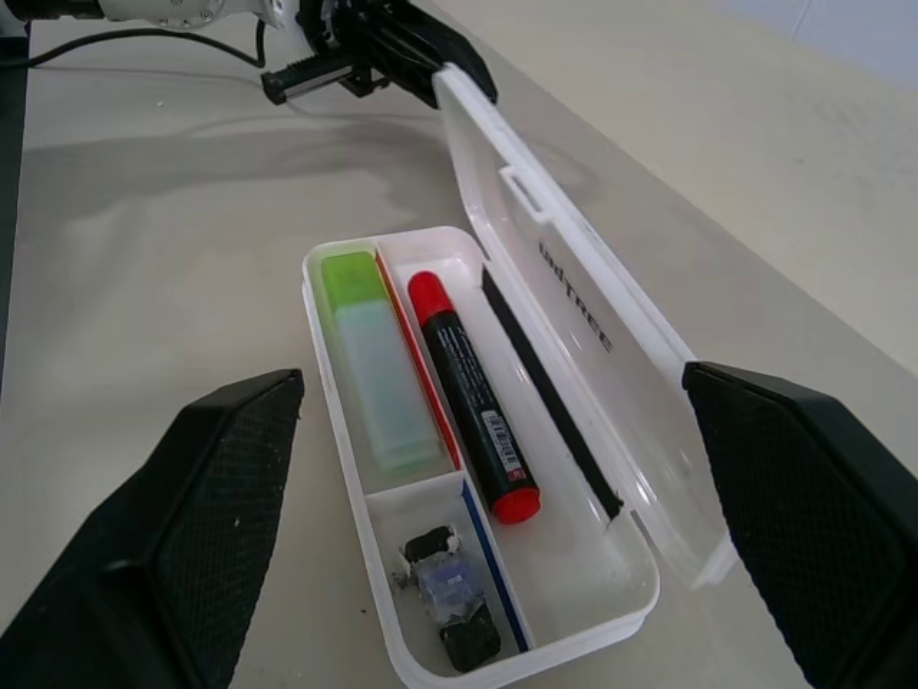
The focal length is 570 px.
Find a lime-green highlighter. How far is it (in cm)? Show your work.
Location: (403, 434)
Edges: (349, 370), (408, 350)
Size in pixels = sqrt((408 - 349)**2 + (370 - 350)**2) = 62 px
Actual size ~ 2.7 cm
Depth = focal length * actual size / size in pixels = 570 * 2.7 / 62 = 24.8 cm
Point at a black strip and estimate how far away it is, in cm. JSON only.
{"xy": [610, 501], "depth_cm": 21.5}
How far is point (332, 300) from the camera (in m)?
0.269
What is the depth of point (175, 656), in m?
0.060
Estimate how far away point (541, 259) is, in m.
0.232
